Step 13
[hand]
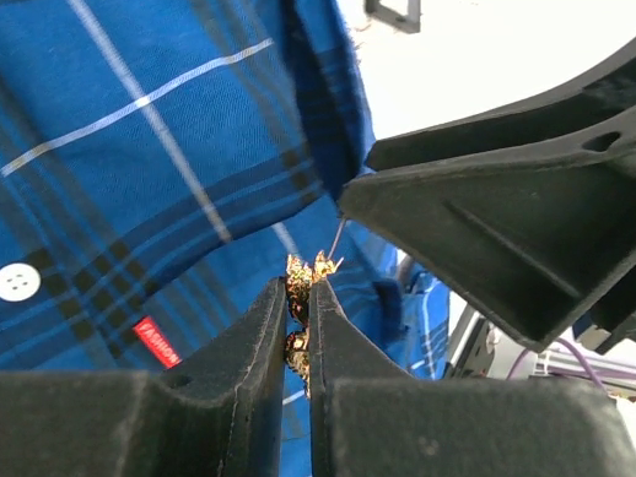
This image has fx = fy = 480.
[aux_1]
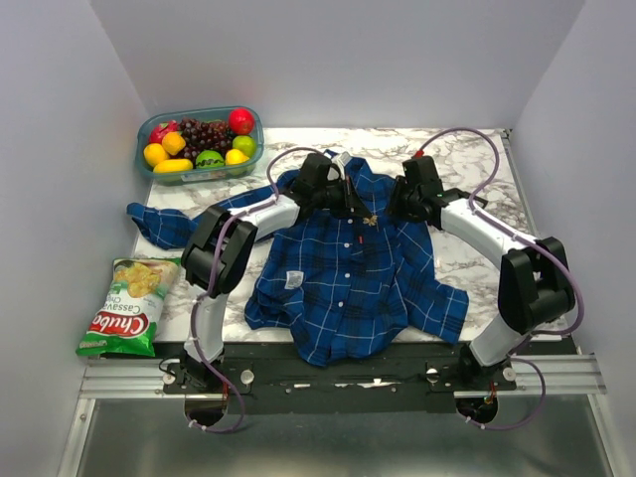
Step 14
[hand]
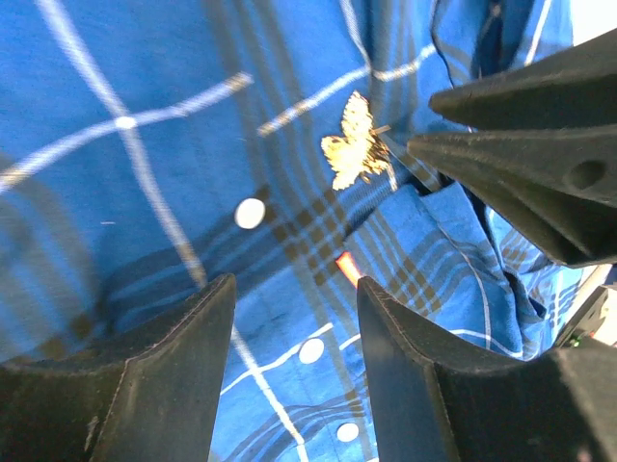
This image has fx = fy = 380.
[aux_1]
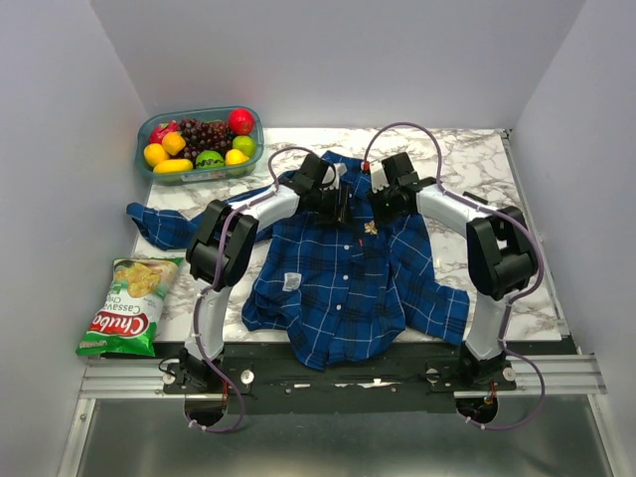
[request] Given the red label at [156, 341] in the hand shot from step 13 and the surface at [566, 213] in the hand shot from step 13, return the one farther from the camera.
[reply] red label at [156, 341] in the hand shot from step 13
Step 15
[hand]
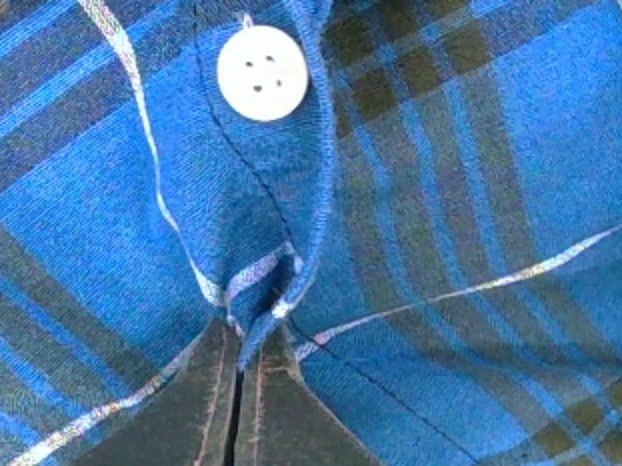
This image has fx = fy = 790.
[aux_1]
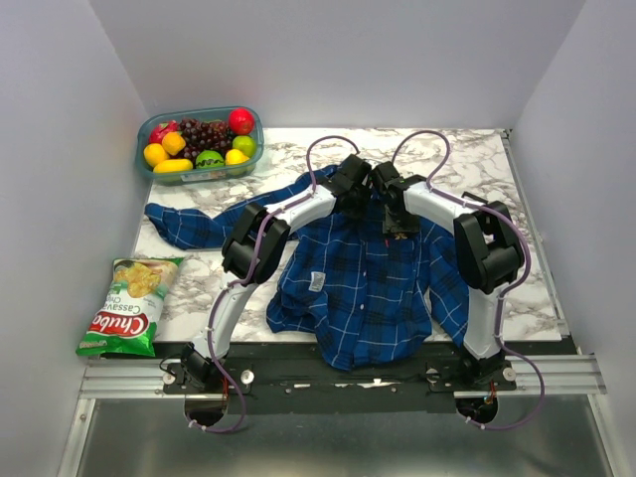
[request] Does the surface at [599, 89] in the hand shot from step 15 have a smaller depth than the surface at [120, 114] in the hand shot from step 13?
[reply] yep
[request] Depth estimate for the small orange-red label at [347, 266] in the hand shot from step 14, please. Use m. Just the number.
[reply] 0.192
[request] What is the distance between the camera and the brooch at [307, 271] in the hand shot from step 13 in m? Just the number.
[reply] 0.143
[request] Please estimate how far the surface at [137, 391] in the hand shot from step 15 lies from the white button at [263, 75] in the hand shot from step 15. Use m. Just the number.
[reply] 0.057
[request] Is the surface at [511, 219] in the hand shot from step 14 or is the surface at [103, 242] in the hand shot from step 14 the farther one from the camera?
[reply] surface at [511, 219] in the hand shot from step 14
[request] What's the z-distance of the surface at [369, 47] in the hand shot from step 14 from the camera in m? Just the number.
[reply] 0.162
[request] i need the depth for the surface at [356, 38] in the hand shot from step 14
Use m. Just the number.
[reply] 0.159
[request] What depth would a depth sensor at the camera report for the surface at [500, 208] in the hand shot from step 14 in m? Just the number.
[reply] 0.153
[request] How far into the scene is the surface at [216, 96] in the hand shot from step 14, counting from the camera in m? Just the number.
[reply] 0.120
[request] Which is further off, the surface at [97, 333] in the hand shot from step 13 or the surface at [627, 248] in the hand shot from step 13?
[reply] surface at [97, 333] in the hand shot from step 13
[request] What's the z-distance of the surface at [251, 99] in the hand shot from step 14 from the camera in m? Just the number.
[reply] 0.129
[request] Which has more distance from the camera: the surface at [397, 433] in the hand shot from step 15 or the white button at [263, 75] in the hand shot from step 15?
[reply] surface at [397, 433] in the hand shot from step 15
